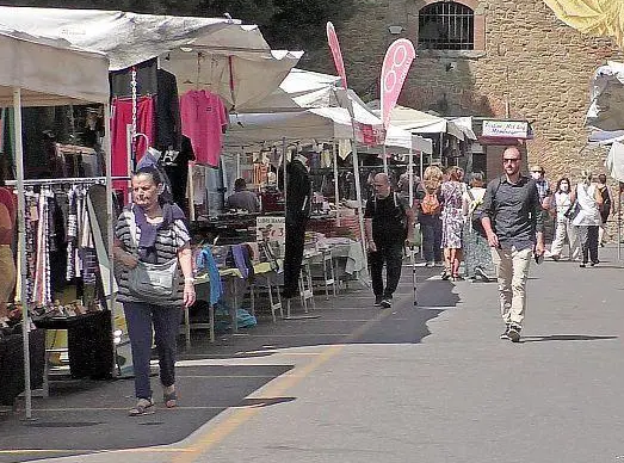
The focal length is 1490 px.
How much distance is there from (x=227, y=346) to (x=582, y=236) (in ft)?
56.1

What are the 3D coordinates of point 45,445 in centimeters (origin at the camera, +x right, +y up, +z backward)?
(-171, -138, -964)

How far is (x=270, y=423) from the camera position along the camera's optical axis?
405 inches

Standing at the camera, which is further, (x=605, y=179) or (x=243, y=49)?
(x=605, y=179)

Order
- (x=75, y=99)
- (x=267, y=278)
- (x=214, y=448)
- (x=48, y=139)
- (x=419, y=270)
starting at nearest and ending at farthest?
1. (x=214, y=448)
2. (x=75, y=99)
3. (x=48, y=139)
4. (x=267, y=278)
5. (x=419, y=270)

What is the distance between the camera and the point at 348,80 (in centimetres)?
4407

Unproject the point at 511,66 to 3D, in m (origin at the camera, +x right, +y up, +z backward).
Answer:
(6.06, 5.02, -45.27)

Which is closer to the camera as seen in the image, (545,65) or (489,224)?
(489,224)

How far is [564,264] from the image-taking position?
103 ft

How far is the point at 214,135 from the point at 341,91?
4185 millimetres

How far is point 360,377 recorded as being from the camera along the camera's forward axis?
1261cm

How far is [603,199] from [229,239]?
18531 mm

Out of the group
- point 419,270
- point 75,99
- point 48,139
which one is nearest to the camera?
point 75,99

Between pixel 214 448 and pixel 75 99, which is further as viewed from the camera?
pixel 75 99

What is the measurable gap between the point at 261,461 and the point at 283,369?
4440 mm

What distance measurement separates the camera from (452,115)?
45019mm

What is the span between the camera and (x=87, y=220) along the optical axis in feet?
42.1

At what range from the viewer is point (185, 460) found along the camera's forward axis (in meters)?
8.98

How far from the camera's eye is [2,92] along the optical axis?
1208 centimetres

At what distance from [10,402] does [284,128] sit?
11.3m

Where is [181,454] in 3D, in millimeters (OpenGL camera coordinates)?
(-799, -1367, -9190)

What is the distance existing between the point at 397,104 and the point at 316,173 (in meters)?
8.45

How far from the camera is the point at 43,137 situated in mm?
14556
